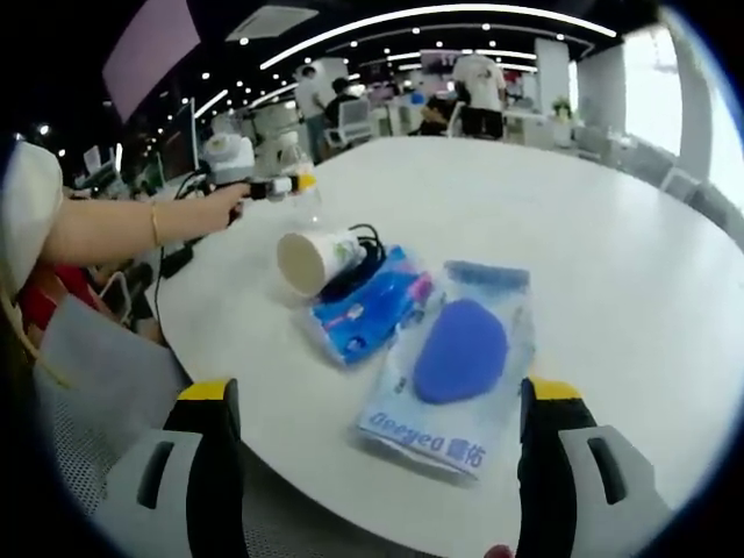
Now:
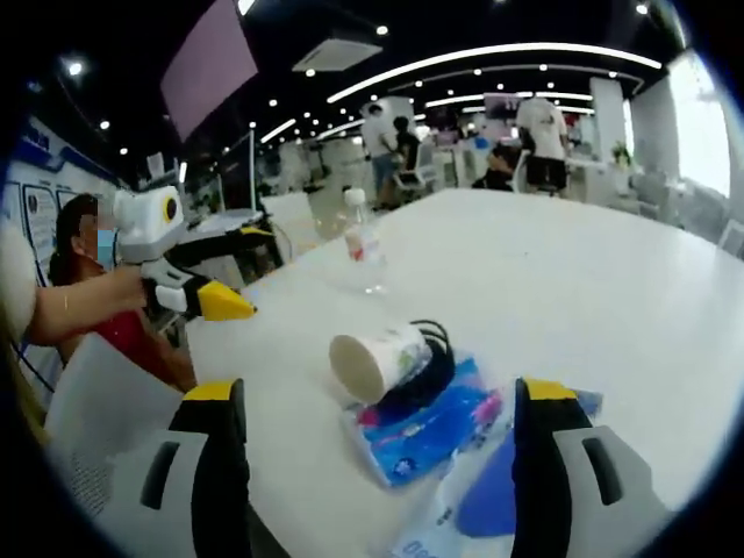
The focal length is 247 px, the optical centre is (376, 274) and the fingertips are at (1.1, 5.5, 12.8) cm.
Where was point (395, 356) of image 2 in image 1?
[333, 248]
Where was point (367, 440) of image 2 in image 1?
[318, 318]
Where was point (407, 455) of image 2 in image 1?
[355, 334]
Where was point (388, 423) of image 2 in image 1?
[333, 304]
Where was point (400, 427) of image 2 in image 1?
[344, 307]
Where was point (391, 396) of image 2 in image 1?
[332, 286]
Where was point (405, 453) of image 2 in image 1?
[353, 333]
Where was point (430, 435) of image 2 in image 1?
[373, 313]
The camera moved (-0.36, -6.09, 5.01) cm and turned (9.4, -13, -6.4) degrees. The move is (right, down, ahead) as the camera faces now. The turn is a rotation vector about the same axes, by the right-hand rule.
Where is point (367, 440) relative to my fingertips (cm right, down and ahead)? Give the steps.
In image 1: (318, 318)
Lens distortion: too large to triangulate
Depth ≈ 16.7 cm
Right of the camera ≈ -0.7 cm
Down from the camera ≈ 13.4 cm
Offset = (right, down, depth) − fingertips = (-0.7, 13.4, 16.7) − (1.1, 5.5, 12.8) = (-1.8, 7.9, 3.9) cm
Between the fingers? no
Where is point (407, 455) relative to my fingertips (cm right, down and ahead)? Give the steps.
In image 1: (355, 334)
Lens distortion: too large to triangulate
Depth ≈ 17.0 cm
Right of the camera ≈ 2.6 cm
Down from the camera ≈ 15.6 cm
Offset = (right, down, depth) − fingertips = (2.6, 15.6, 17.0) − (1.1, 5.5, 12.8) = (1.5, 10.1, 4.2) cm
Between the fingers? no
